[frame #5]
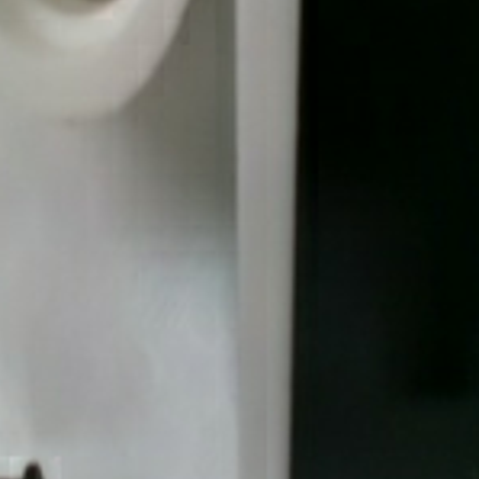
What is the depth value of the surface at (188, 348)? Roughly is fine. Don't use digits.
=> Ninety-three millimetres.
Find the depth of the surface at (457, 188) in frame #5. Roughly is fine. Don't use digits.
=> Eighty-nine millimetres.
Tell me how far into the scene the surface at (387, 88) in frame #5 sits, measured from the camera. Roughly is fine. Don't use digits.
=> Eighty-five millimetres.
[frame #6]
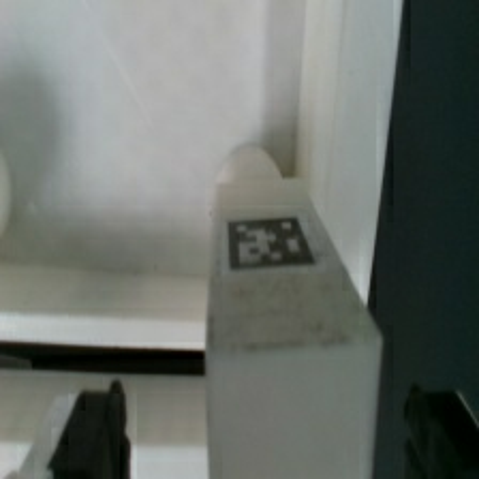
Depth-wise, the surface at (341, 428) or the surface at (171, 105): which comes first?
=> The surface at (341, 428).
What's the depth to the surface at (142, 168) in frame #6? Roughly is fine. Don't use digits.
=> One hundred forty-three millimetres.
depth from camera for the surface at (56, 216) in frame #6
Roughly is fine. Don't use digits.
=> One hundred forty-three millimetres.
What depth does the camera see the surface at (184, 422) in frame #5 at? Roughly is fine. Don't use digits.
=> Ninety-six millimetres.
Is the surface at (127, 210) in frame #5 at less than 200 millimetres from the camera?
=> Yes.
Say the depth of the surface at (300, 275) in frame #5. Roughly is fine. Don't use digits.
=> Ninety-one millimetres.
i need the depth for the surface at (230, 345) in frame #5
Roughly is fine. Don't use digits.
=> Ninety-three millimetres.
